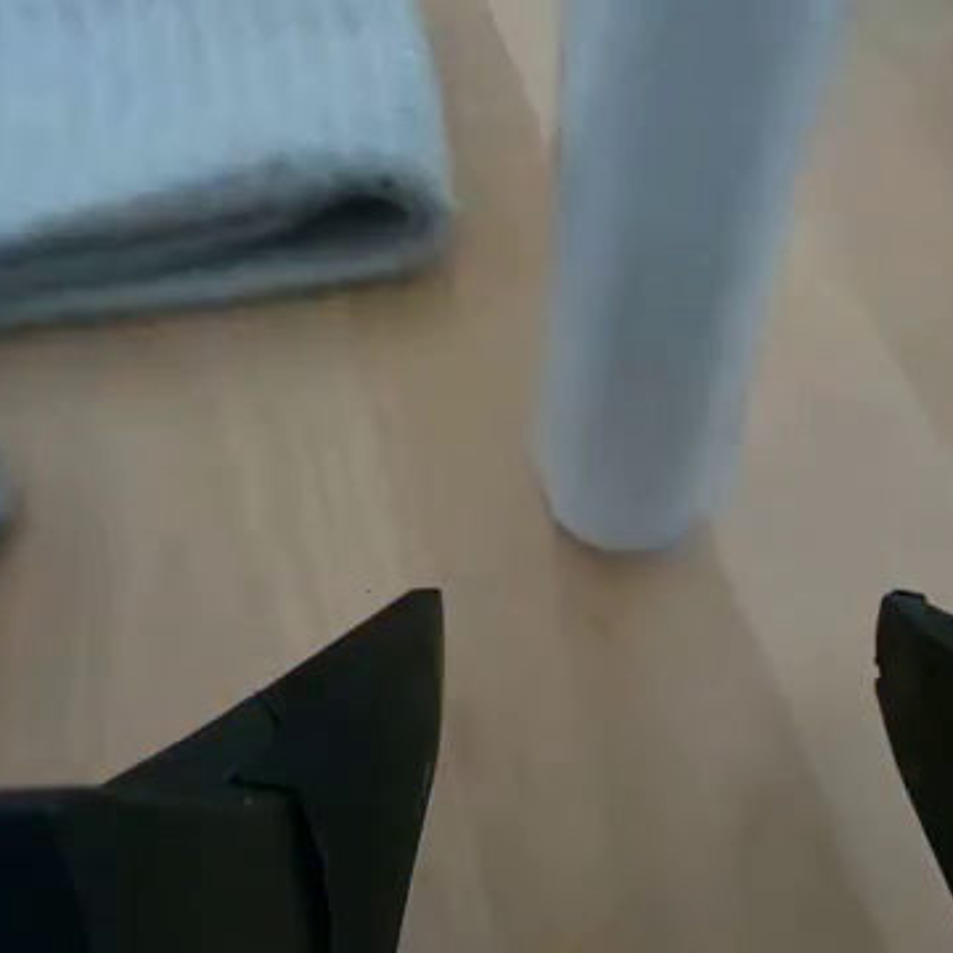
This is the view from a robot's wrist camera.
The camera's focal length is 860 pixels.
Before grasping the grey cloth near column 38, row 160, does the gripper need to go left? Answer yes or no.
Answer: yes
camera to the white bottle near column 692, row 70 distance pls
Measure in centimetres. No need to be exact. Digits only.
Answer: 8
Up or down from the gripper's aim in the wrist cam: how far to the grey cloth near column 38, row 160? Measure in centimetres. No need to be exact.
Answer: up by 6
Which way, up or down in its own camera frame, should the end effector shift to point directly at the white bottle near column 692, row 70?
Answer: up
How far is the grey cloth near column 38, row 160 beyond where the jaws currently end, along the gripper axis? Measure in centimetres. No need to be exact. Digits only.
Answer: 6
